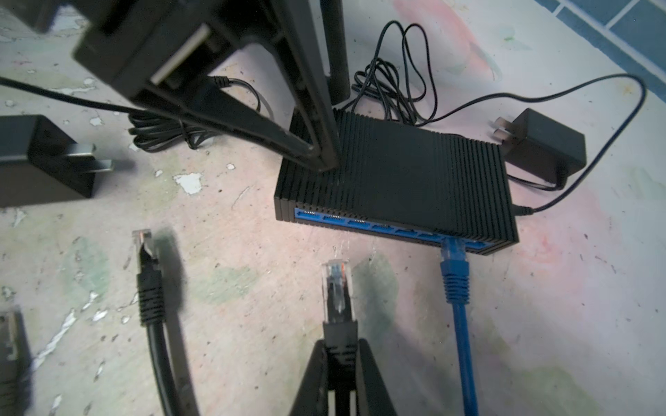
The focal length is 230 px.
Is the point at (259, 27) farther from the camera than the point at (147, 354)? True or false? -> False.
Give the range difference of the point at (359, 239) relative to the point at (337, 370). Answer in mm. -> Approx. 63 mm.
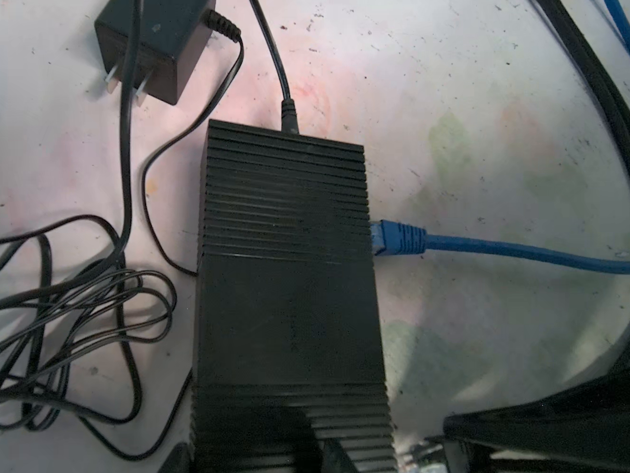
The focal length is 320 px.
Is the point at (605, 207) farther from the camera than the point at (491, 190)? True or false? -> True.
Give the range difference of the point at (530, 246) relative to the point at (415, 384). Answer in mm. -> Approx. 41 mm.
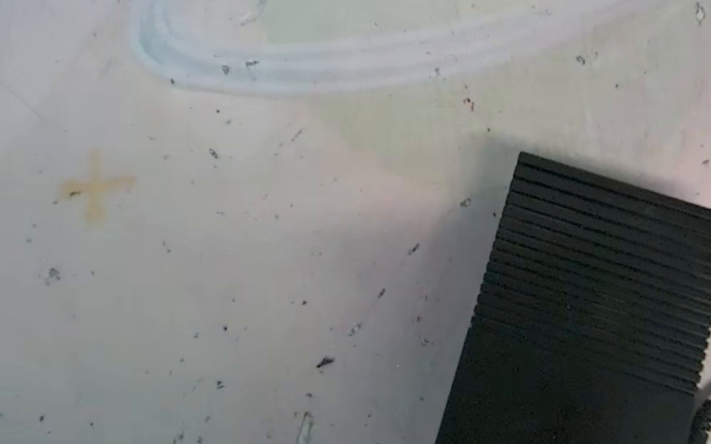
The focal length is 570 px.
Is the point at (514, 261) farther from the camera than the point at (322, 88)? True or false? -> False.
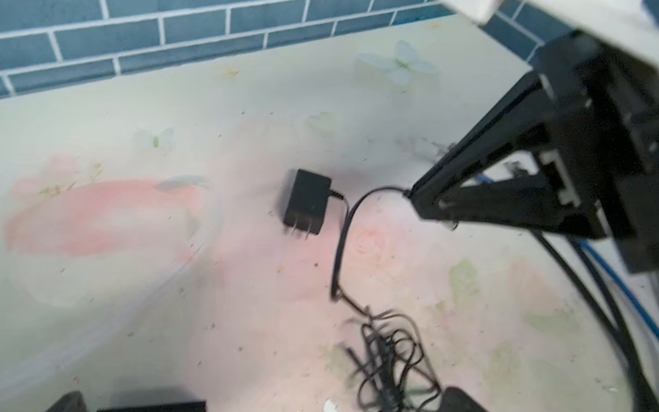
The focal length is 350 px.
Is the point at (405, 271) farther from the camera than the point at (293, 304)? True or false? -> True.
